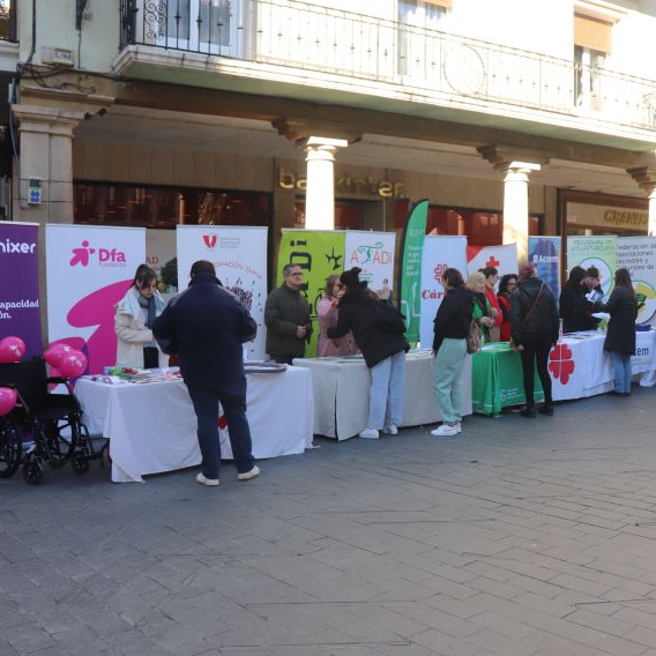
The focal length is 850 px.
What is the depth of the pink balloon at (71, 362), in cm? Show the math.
Edge pixels: (59, 364), (87, 364)
Real size ~ 23.0 cm
Size in the image = 87 - 59 = 28 px
Depth = focal length * real size / size in the image = 850 * 23.0 / 28 = 698.2 cm
